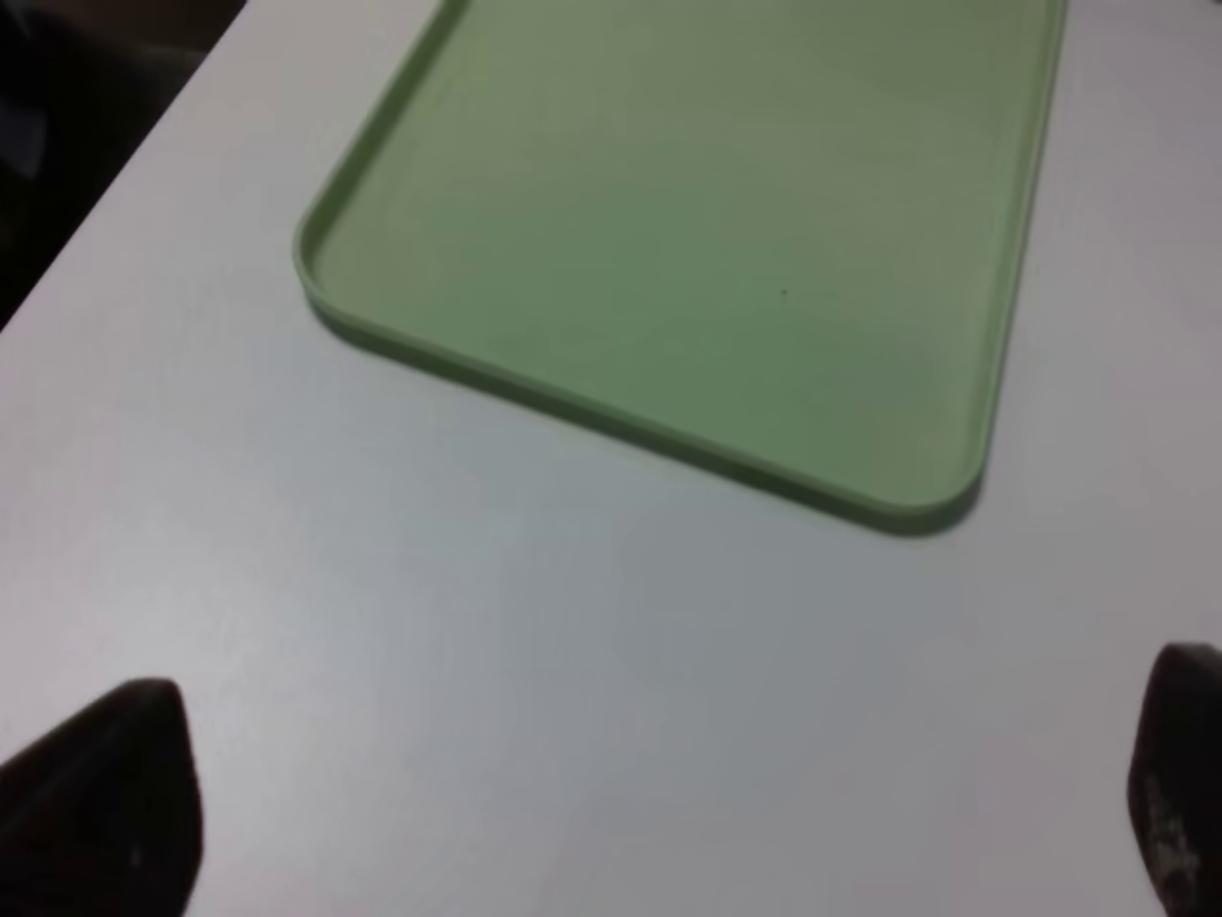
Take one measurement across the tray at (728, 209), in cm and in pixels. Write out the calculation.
Real span ≈ 26.4 cm
Edge pixels: (349, 152), (1018, 273)
Apparent span = √((1018 − 349)² + (273 − 152)²) = 680 px
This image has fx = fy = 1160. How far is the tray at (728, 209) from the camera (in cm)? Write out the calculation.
Distance from the camera = focal length × real span ÷ apparent span = 1160 × 26.4 ÷ 680 = 45.0 cm
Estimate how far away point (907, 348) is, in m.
0.439
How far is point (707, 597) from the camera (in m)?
0.381
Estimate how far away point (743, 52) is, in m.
0.512
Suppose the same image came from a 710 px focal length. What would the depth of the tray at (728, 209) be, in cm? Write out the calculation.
Distance from the camera = focal length × real span ÷ apparent span = 710 × 26.4 ÷ 680 = 27.6 cm
